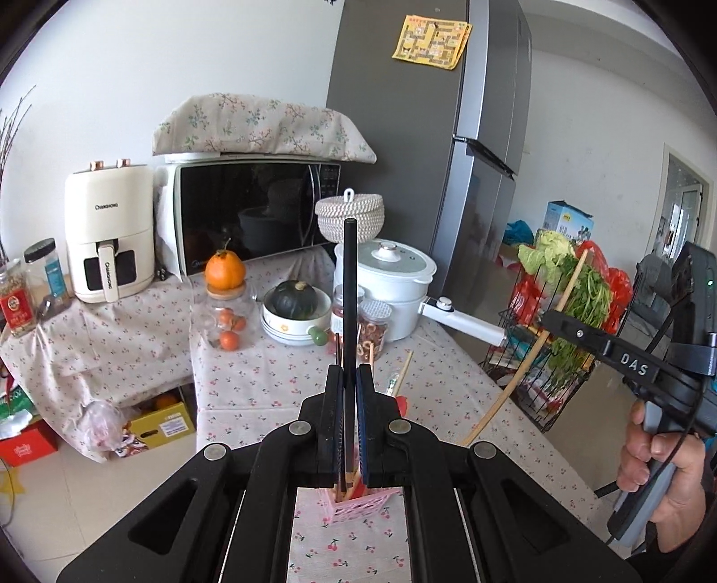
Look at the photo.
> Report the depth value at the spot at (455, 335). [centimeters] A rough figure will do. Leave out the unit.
120
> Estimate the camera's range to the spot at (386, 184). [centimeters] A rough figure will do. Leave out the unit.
83
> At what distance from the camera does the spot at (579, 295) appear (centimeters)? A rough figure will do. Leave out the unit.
38
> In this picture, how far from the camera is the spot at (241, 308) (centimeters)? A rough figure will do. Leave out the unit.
53
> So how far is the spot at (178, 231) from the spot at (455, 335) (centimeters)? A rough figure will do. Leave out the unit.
115
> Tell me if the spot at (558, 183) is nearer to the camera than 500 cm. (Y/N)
Y
